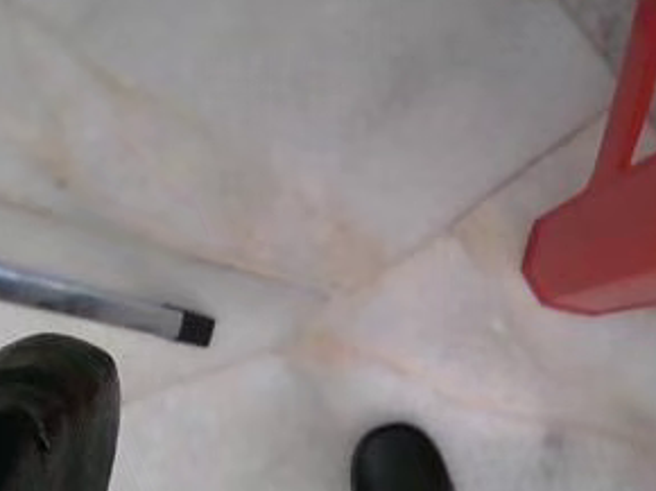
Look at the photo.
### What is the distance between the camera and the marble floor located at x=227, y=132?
Roughly 26.0 inches from the viewpoint.

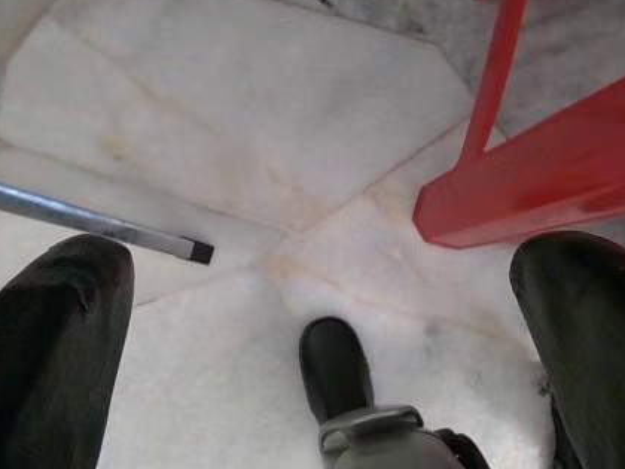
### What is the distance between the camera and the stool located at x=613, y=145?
Roughly 14.0 inches from the viewpoint.

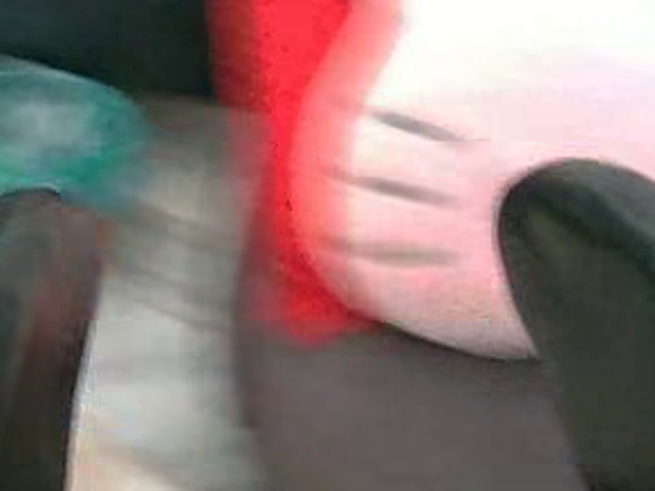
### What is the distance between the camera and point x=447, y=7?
Roughly 25.7 inches from the viewpoint.

